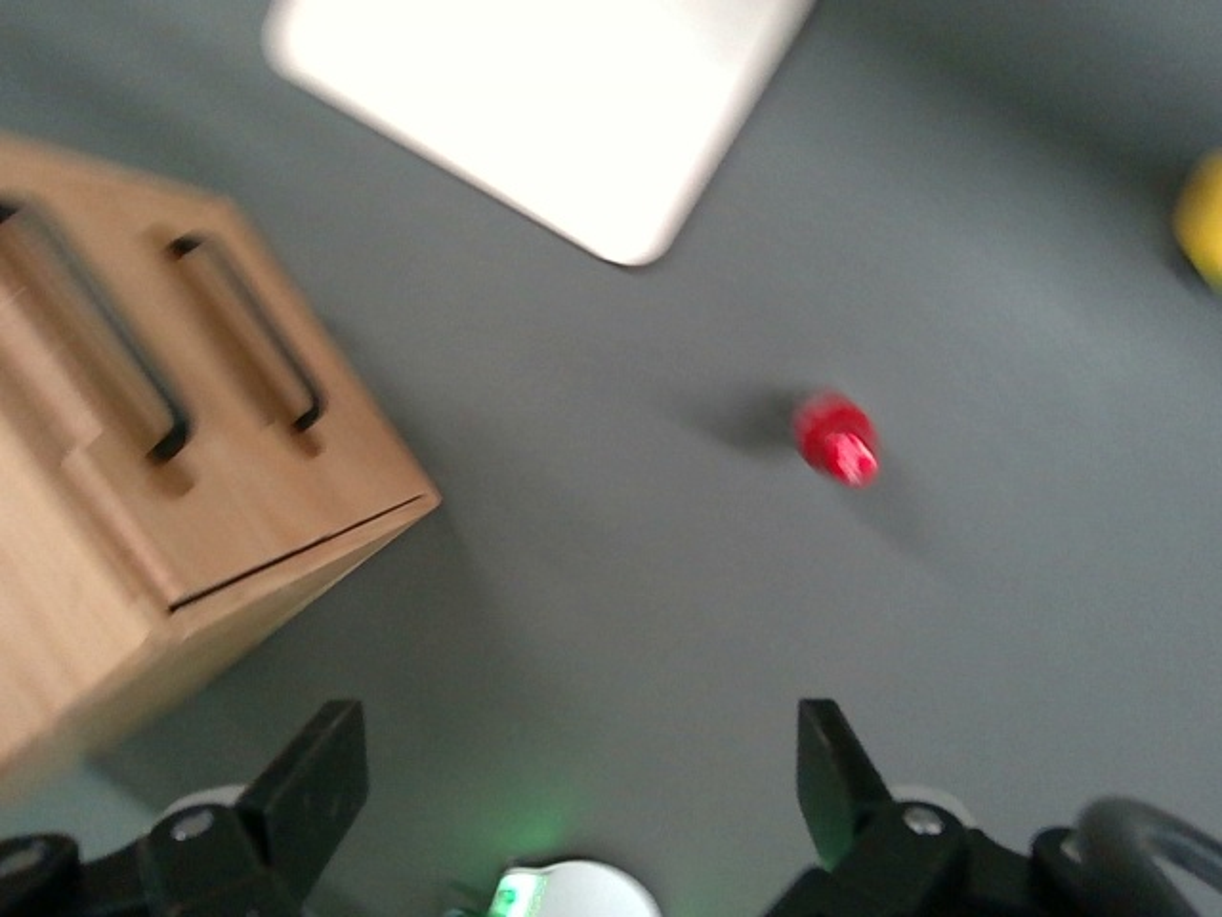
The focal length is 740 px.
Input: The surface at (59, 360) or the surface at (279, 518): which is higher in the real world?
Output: The surface at (59, 360)
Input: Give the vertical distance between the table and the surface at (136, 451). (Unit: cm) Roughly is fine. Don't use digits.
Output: Twenty-seven centimetres
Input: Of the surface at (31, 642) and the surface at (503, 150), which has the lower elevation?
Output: The surface at (503, 150)
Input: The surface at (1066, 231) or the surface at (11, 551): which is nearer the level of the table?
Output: The surface at (1066, 231)
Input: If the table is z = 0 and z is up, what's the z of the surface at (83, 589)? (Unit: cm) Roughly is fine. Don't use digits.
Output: Thirty-two centimetres
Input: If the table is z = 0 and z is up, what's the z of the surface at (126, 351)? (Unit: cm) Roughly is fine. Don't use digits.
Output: Twenty-five centimetres
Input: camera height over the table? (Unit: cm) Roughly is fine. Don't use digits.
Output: Sixty-two centimetres
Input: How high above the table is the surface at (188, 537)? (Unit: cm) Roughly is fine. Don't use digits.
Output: Twenty-eight centimetres
